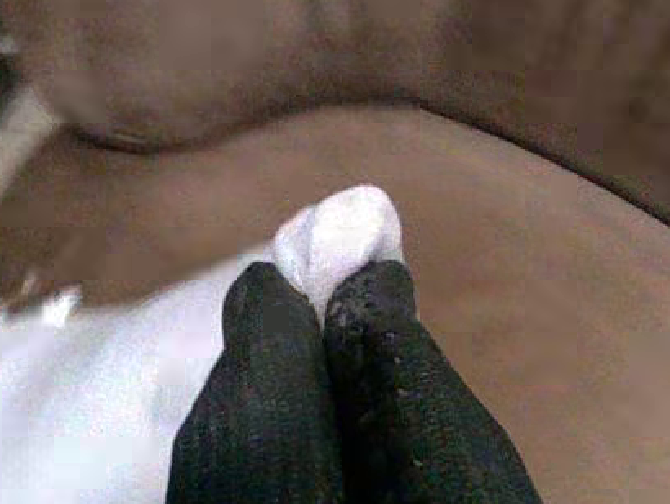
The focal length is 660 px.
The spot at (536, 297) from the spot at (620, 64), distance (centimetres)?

17.8 cm

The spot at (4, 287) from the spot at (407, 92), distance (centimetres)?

36.4 cm

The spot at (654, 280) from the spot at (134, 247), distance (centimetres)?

39.0 cm

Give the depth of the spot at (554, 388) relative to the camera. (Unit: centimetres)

45.2 cm

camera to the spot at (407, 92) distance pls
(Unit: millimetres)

581 mm

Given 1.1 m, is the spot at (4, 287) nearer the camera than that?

yes

